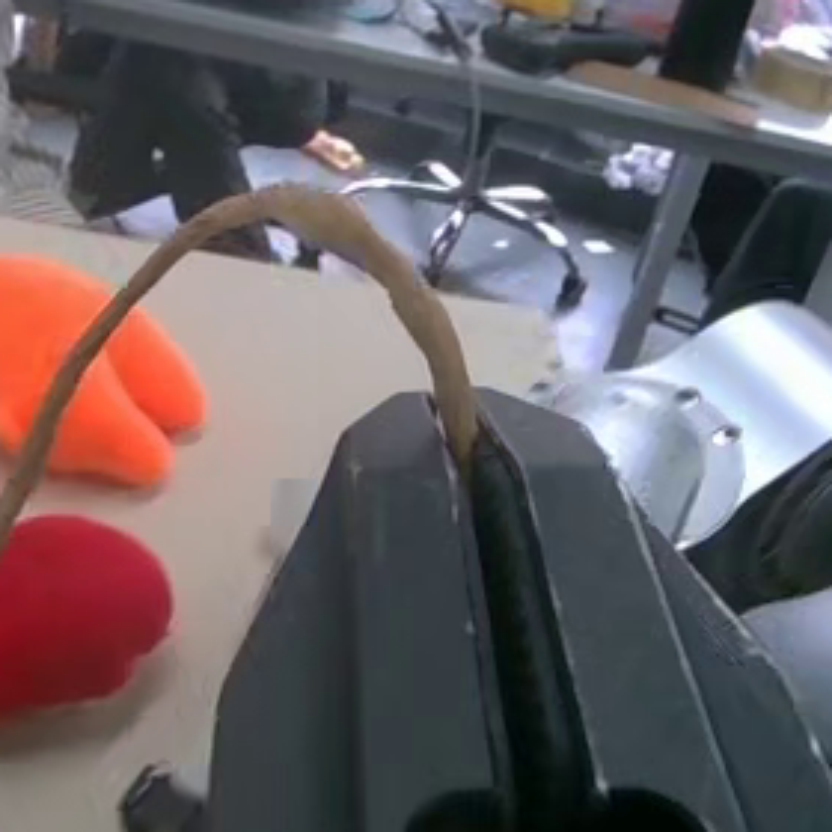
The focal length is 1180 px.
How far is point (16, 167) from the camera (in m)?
1.069
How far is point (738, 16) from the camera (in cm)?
116.5
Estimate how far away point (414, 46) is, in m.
1.149
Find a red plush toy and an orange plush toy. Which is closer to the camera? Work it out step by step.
Red plush toy: pixel (75, 595), depth ~ 33.9 cm
Orange plush toy: pixel (10, 319), depth ~ 46.4 cm
Depths: 33.9 < 46.4
Answer: red plush toy
